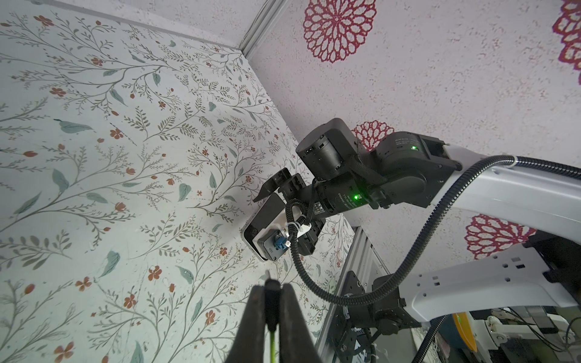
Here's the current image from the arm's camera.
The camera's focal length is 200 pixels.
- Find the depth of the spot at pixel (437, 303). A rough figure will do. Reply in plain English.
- Estimated at 0.34m.
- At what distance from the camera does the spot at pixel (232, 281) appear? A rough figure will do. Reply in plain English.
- It's roughly 0.32m from the lens.
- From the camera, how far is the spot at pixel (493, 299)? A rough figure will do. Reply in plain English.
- Looks like 0.30m.
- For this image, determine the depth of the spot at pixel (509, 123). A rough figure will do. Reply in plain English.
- Around 0.48m.
